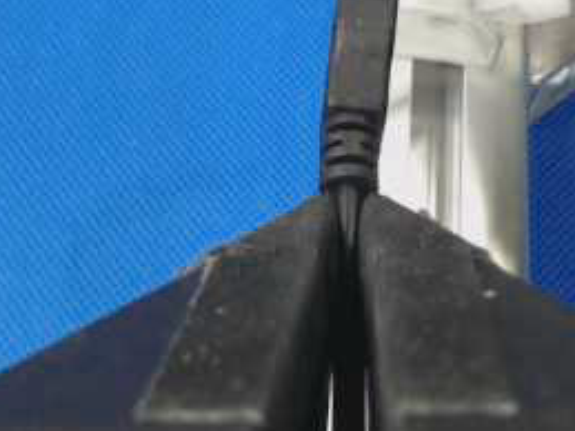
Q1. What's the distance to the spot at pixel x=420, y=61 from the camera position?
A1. 227 millimetres

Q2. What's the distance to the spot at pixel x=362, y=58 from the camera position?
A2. 149 millimetres

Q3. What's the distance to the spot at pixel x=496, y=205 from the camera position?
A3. 216 millimetres

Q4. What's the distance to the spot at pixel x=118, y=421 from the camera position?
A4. 94 millimetres

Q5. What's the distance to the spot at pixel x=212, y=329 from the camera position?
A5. 112 millimetres

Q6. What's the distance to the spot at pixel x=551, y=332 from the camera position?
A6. 108 millimetres

